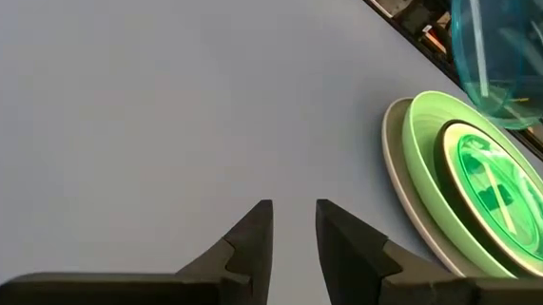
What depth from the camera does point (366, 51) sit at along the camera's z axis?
1.452 feet

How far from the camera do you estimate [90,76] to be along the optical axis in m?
0.215

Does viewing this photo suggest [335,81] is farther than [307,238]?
Yes

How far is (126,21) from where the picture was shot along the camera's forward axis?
25.8 centimetres

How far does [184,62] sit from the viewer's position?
26.5 centimetres

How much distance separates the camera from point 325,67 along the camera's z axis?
1.205 feet

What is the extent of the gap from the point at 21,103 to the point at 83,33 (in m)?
0.077

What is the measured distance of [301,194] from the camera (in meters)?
0.249

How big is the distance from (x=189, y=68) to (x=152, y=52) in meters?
0.032

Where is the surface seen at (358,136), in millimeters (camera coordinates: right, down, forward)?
(92, -17, 327)

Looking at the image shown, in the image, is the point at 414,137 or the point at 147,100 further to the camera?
the point at 414,137

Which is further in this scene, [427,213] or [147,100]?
[427,213]

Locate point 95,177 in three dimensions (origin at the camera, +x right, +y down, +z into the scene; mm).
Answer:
(-106, 15, 181)

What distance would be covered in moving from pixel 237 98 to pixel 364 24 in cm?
32.6

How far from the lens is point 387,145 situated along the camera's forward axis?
0.309m

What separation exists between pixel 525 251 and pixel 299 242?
0.236 meters

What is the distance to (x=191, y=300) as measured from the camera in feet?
0.114
